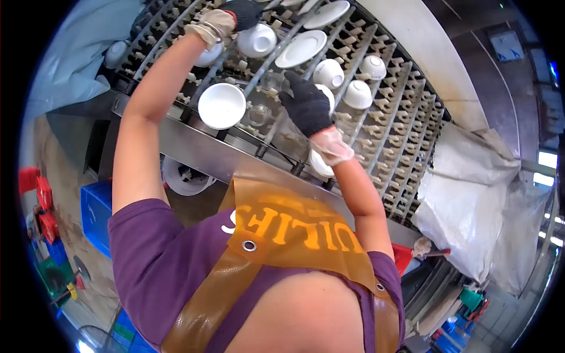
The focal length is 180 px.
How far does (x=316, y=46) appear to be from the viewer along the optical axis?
341 mm

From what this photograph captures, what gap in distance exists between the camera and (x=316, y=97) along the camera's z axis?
12.37 inches

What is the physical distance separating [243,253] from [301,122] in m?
0.252

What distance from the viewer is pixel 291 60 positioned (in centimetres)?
37.2

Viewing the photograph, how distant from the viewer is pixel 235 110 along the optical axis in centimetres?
32.3

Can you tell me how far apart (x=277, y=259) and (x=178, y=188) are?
3.235 ft

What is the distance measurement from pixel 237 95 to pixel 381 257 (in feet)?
1.280

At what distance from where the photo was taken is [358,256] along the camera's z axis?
0.217 m

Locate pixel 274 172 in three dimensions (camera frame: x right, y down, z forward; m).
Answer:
(-0.048, -0.005, 0.407)

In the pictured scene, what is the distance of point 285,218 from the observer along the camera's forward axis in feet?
0.816

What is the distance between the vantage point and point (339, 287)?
0.520 feet

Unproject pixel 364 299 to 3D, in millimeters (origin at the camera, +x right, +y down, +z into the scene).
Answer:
(77, 140, 156)

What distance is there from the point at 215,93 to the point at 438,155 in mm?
887

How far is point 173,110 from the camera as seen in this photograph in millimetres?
325

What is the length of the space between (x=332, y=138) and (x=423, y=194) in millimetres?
569

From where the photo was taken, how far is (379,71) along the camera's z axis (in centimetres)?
45.2

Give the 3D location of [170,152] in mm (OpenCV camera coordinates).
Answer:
(-275, -49, 326)

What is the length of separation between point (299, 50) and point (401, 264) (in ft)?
3.469
